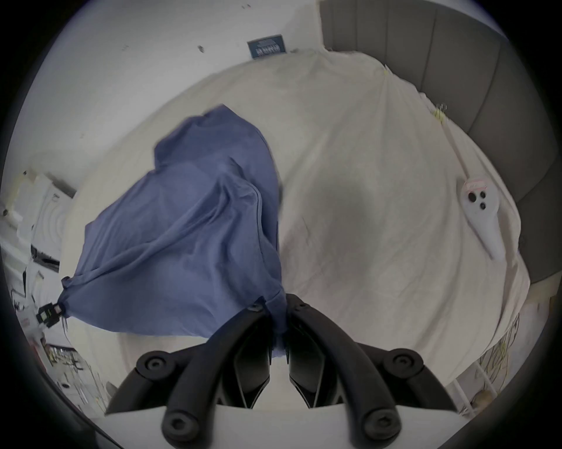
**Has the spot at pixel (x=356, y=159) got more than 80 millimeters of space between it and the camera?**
Yep

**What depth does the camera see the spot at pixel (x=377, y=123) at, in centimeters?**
20.3

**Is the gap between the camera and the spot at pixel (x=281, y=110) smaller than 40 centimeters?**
Yep

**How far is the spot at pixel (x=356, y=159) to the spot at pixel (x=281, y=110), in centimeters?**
17.5

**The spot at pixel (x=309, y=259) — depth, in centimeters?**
16.9

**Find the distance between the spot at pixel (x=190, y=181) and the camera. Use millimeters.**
244

